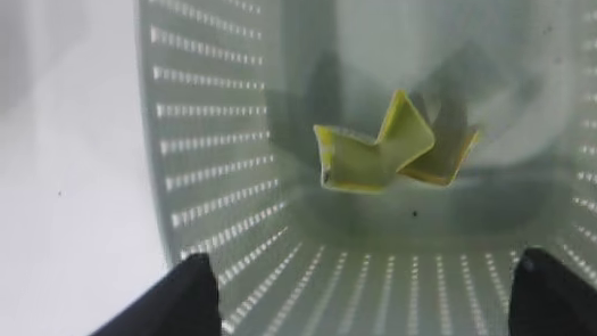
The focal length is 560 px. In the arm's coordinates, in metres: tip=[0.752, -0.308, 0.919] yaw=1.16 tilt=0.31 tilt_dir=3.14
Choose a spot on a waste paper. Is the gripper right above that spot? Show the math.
Waste paper: pixel (387, 148)
Where the gripper would land: (386, 186)
Error right in the image ≈ 0.000 m
Error up in the image ≈ 0.014 m
Image right, in the arm's axes = (cos(yaw), sin(yaw)) = (cos(1.16), sin(1.16)) = (0.399, 0.917)
Image up, in the arm's axes = (-sin(yaw), cos(yaw)) = (-0.917, 0.399)
Move = error right × image right + error up × image up = 0.000 × (0.399, 0.917) + 0.014 × (-0.917, 0.399) = (-0.013, 0.006) m
Target = tip + move = (0.752, -0.308) + (-0.013, 0.006) = (0.739, -0.302) m
Length of the move = √((-0.013)² + 0.006²) = 0.014 m
Lined up (within 0.02 m)? 0.014 < 0.02, so yes
